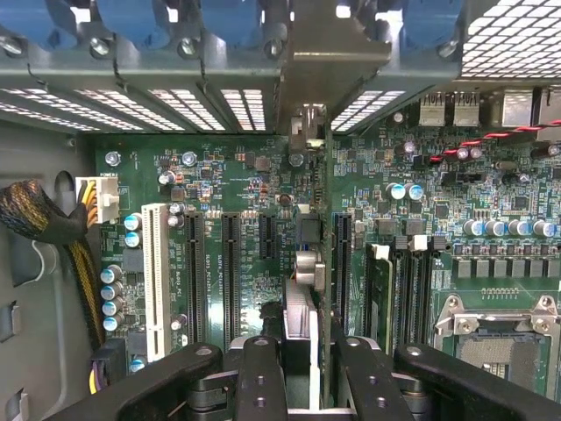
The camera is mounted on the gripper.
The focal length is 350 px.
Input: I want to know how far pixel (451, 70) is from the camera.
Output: ~3.2 inches
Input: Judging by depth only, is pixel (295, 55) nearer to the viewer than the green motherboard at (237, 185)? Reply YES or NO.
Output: YES
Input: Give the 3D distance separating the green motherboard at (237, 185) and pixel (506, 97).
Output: ~5.5 inches
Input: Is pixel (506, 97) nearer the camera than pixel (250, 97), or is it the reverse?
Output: Pixel (250, 97)
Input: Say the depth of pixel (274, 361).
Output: ~3.9 inches
